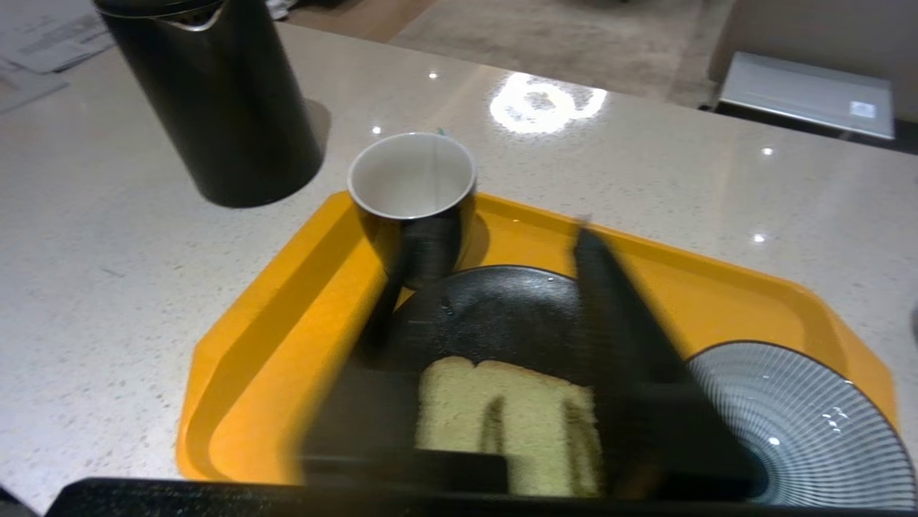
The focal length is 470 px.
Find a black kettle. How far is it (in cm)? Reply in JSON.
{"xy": [216, 101], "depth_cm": 37.2}
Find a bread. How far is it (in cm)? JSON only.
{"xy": [502, 424], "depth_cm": 28.0}
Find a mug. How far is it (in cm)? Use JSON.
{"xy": [415, 201], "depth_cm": 37.1}
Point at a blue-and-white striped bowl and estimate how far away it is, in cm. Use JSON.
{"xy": [803, 424], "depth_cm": 26.5}
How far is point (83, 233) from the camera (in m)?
0.440
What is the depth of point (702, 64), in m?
2.101
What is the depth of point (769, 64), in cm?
161.1
